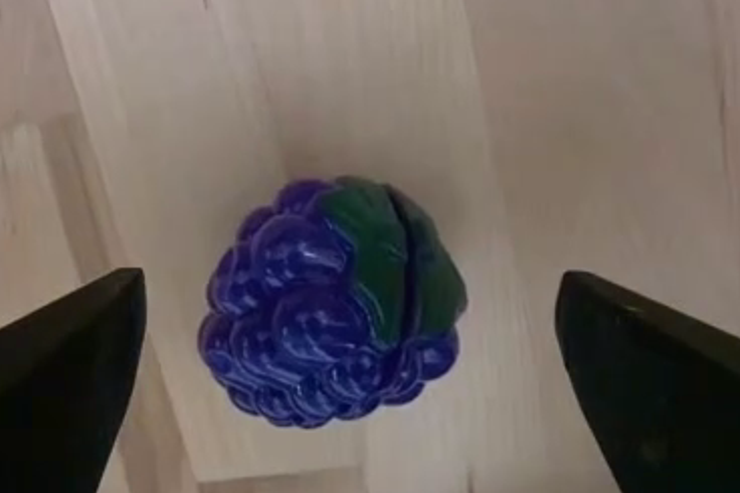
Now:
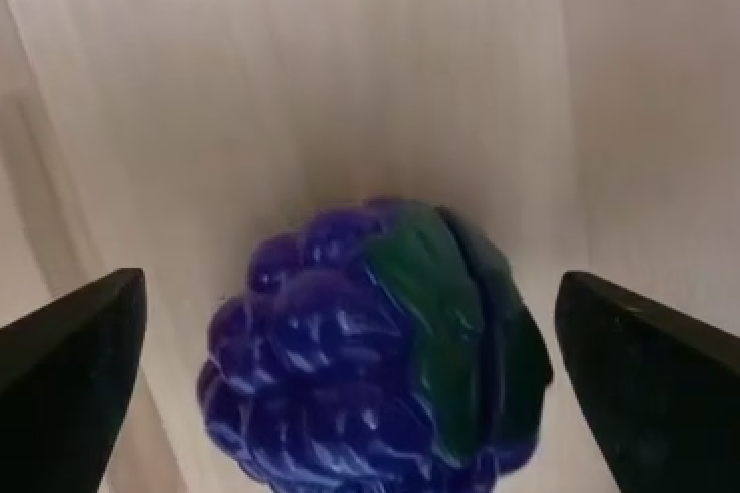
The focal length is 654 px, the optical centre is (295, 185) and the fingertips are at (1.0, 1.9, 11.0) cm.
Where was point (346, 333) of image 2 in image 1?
[306, 258]
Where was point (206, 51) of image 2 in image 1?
[209, 78]
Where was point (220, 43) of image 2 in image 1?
[219, 71]
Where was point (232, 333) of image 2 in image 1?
[222, 273]
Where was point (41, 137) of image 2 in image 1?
[80, 149]
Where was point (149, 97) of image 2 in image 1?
[165, 114]
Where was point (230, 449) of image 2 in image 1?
[222, 374]
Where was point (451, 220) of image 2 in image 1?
[391, 191]
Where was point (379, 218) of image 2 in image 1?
[333, 184]
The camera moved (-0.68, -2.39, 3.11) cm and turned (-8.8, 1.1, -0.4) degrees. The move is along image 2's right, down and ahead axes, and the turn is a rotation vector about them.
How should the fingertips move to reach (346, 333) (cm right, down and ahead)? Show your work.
Same point in image 1: (306, 258)
Lens distortion: small
Without the rotation = (306, 258) rotated by (8.8, -1.1, 0.4) degrees = (293, 157)
Shift in y = 157 - 333 = -176 px
Pixels from centre = 157 - 185 = -28 px
Depth = (focal length * move down - pixels from centre * move ahead) / shift = (654 * (-2.39) - (-28) * 3.11) / (-176) = (-1563.06 - (-87.08)) / (-176) = -1475.98 / (-176) = 8.4 cm
Right of the camera = (x - centre x) * depth / focal length = (346 - 295) * 8.4 / 654 = 0.7 cm
Down from the camera = (y - centre y) * depth / focal length = (333 - 185) * 8.4 / 654 = 1.9 cm
Offset = (right, down, depth) - fingertips = (0.7, 1.9, 8.4) - (1.0, 1.9, 11.0) = (-0.3, 0.0, -2.6) cm
Would closing now pinch that exact spot? yes
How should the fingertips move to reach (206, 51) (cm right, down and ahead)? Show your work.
Same point in image 1: (209, 78)
Lens distortion: small
Without the rotation = (209, 78) rotated by (8.8, -1.1, 0.4) degrees = (194, -30)
Shift in y = -30 - 51 = -81 px
Pixels from centre = -30 - 185 = -215 px
Depth = (focal length * move down - pixels from centre * move ahead) / shift = (654 * (-2.39) - (-215) * 3.11) / (-81) = (-1563.06 - (-668.65)) / (-81) = -894.41 / (-81) = 11.0 cm
Right of the camera = (x - centre x) * depth / focal length = (206 - 295) * 11.0 / 654 = -1.5 cm
Down from the camera = (y - centre y) * depth / focal length = (51 - 185) * 11.0 / 654 = -2.3 cm
Offset = (right, down, depth) - fingertips = (-1.5, -2.3, 11.0) - (1.0, 1.9, 11.0) = (-2.5, -4.2, 0.0) cm
Would closing now pinch that exact spot? no
